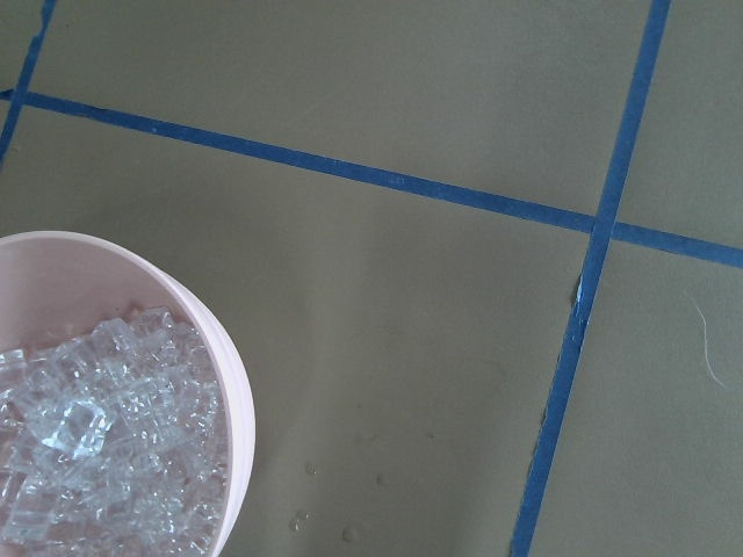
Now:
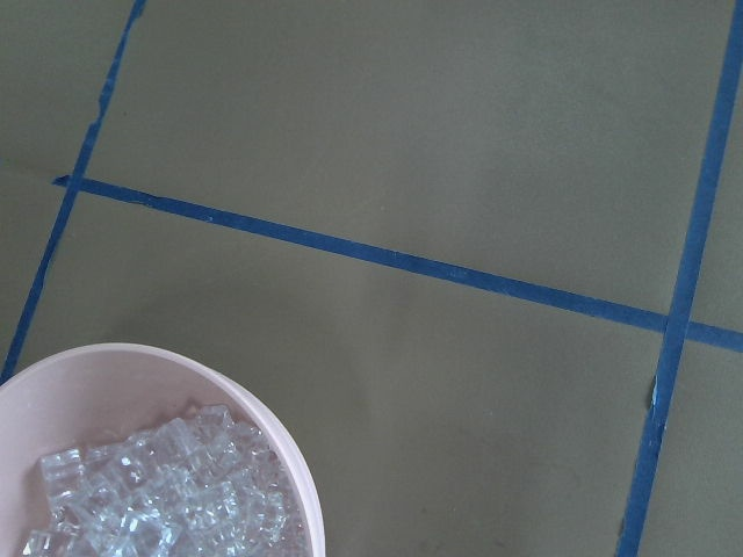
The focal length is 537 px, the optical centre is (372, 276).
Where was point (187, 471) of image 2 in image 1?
[126, 366]
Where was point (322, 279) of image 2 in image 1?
[263, 187]
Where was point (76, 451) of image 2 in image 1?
[19, 352]
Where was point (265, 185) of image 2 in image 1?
[207, 95]
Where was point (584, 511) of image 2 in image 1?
[509, 402]
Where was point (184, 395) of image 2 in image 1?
[126, 297]
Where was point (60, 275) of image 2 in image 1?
[7, 189]
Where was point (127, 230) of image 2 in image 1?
[71, 142]
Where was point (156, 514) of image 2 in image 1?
[92, 401]
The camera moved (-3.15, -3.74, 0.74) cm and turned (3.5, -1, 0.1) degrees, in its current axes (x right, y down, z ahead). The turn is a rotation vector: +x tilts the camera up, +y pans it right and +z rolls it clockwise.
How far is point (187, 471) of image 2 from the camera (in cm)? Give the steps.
Same point in image 1: (126, 366)
Lens distortion: small
Corrected for the turn = (126, 366) rotated by (-3.5, 1, -0.1) degrees = (135, 400)
Parallax in y = 400 - 471 = -71 px
Pixels from centre = 400 - 276 = 124 px
Depth = (focal length * move down - pixels from centre * move ahead) / parallax = (537 * (-3.74) - 124 * 0.74) / (-71) = (-2008.38 - 91.76) / (-71) = -2100.14 / (-71) = 29.6 cm
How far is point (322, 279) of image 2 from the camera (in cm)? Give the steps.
Same point in image 1: (263, 187)
Lens distortion: small
Corrected for the turn = (263, 187) rotated by (-3.5, 1, -0.1) degrees = (273, 221)
Parallax in y = 221 - 279 = -58 px
Pixels from centre = 221 - 276 = -55 px
Depth = (focal length * move down - pixels from centre * move ahead) / parallax = (537 * (-3.74) - (-55) * 0.74) / (-58) = (-2008.38 - (-40.7)) / (-58) = -1967.68 / (-58) = 33.9 cm
